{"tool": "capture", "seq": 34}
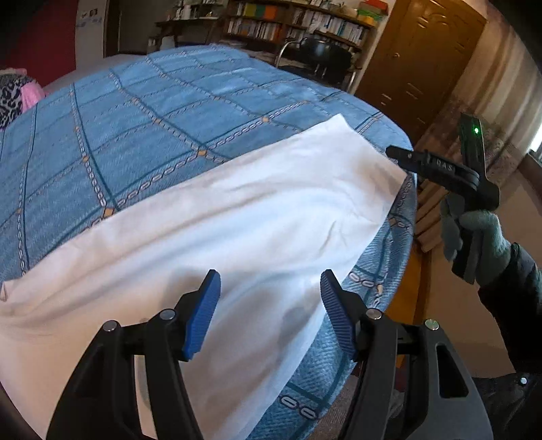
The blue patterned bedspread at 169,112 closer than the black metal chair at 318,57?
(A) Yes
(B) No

A

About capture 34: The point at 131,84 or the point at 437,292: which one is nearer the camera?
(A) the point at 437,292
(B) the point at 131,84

B

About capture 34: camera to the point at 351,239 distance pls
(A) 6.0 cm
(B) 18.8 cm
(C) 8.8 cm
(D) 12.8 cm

B

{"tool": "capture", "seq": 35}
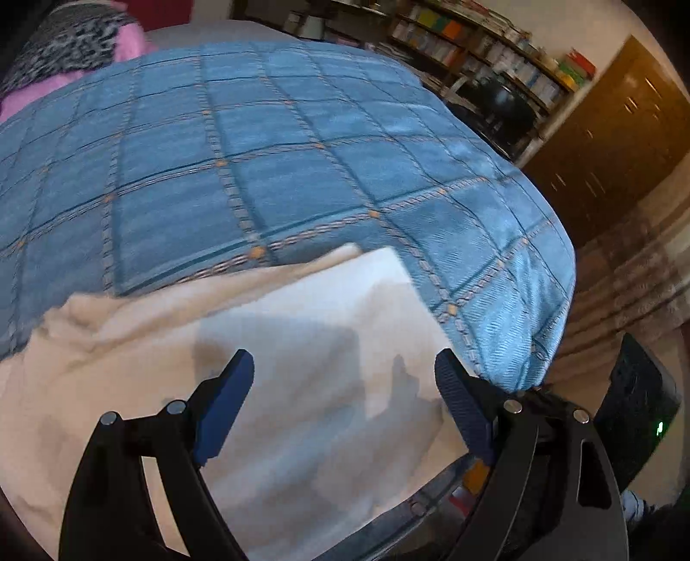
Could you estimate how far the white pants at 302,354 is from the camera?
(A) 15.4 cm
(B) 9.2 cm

A

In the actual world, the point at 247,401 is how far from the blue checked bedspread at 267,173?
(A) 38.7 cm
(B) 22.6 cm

B

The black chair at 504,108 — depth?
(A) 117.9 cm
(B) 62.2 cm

A

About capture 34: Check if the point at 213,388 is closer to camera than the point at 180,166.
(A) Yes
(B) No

A

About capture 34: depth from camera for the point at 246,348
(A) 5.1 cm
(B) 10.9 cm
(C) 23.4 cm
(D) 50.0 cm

B

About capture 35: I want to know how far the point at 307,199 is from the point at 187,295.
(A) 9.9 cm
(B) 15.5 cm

B

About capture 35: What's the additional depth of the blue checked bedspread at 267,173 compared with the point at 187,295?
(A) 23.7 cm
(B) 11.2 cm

B

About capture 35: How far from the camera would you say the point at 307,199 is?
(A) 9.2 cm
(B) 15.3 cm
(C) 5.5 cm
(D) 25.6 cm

D

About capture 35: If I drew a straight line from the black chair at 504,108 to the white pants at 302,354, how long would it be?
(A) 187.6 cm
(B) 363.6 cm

A

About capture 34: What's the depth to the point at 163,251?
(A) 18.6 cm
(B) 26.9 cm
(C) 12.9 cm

C

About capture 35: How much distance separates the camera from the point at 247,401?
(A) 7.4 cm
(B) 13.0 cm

B

